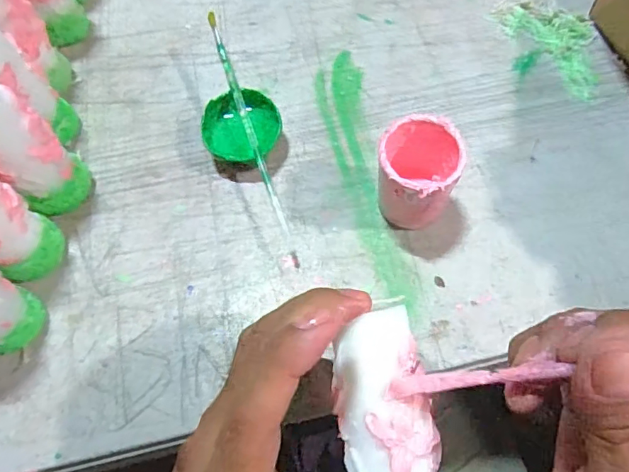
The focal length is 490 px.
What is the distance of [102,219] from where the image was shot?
1.122ft

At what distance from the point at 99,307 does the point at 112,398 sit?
0.185 ft

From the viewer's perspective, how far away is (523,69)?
37.5cm

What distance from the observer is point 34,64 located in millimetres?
354

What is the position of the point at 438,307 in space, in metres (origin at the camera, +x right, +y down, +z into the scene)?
(0.078, 0.045, 0.307)

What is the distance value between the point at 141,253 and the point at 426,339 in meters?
0.191

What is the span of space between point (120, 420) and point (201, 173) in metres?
0.164

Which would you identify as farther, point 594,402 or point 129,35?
point 129,35

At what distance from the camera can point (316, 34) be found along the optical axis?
0.405 m

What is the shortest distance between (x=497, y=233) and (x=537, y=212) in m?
0.034

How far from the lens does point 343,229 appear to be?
331mm

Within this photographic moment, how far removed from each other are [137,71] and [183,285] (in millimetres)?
189

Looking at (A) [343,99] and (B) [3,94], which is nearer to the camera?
(B) [3,94]

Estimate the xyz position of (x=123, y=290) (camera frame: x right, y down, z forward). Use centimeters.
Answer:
(-12.0, 3.4, 32.2)

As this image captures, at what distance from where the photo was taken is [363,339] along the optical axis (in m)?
0.211

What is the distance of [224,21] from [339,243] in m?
0.229

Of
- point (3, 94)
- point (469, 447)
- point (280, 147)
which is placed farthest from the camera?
point (469, 447)

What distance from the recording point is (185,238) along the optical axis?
334mm

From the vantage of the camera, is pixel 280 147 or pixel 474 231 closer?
pixel 474 231

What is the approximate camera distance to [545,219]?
32.4 centimetres

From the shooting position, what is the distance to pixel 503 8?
40.1cm

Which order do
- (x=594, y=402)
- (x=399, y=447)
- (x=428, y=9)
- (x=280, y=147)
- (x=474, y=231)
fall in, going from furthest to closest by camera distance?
1. (x=428, y=9)
2. (x=280, y=147)
3. (x=474, y=231)
4. (x=399, y=447)
5. (x=594, y=402)

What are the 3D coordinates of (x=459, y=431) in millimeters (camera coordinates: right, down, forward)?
(142, 189, 478)
